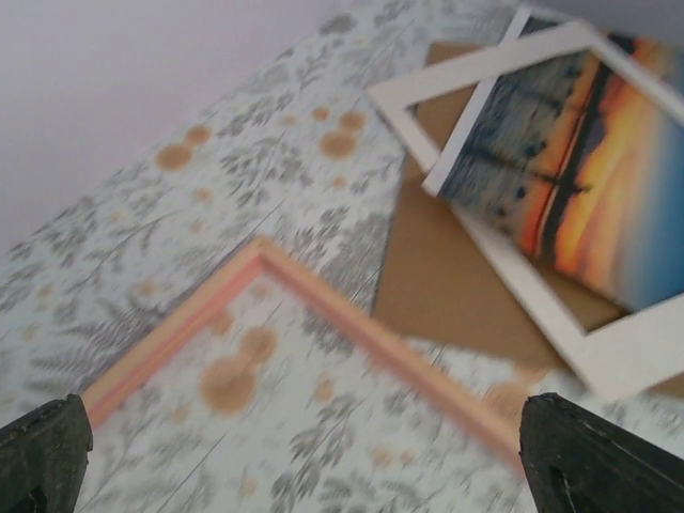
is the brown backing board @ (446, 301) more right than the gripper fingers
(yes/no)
yes
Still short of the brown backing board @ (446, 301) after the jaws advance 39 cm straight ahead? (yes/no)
no
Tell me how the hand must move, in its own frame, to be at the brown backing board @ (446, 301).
12.6 cm right, 13.3 cm down and 27.3 cm forward
